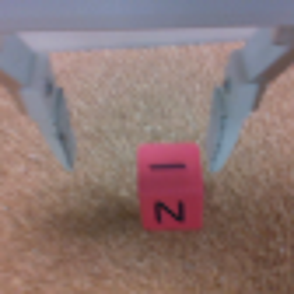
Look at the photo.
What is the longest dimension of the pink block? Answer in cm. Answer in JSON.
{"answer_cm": 4.8}
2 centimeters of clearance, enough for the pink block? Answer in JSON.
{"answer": false}
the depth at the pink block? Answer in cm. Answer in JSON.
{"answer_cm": 19.7}
